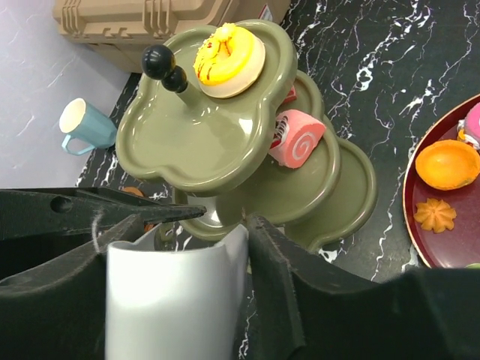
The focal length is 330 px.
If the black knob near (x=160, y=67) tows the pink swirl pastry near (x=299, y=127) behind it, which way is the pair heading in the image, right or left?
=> left
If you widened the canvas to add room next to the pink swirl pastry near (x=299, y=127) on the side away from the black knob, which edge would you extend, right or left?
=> right
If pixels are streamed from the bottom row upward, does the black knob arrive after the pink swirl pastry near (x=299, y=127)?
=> yes
